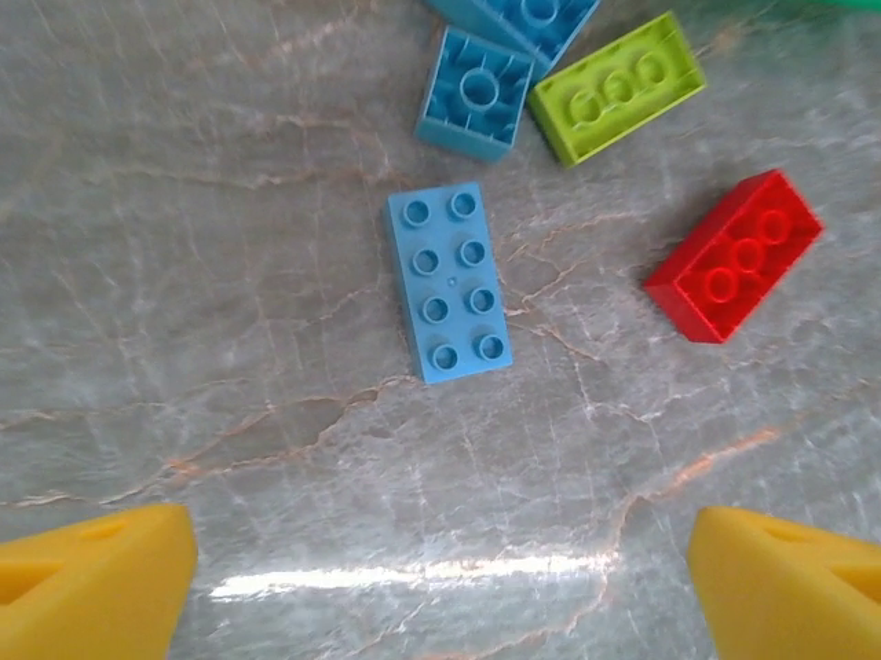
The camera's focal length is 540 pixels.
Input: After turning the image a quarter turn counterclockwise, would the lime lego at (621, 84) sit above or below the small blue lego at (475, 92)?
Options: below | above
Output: above
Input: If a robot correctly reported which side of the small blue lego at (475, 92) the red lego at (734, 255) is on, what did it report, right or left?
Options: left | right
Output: right
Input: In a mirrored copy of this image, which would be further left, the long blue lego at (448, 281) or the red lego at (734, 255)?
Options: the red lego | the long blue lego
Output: the red lego
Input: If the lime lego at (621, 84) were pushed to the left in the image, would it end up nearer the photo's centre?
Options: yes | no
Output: yes
